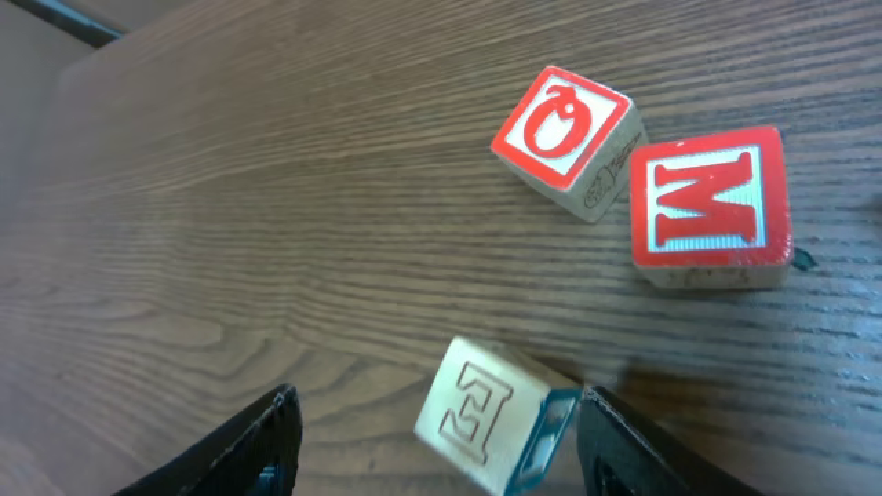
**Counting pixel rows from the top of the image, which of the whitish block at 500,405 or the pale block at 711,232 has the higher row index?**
The whitish block

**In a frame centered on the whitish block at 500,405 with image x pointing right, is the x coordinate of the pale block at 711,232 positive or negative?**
Positive

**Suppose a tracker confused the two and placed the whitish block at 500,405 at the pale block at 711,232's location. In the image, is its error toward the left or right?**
Right

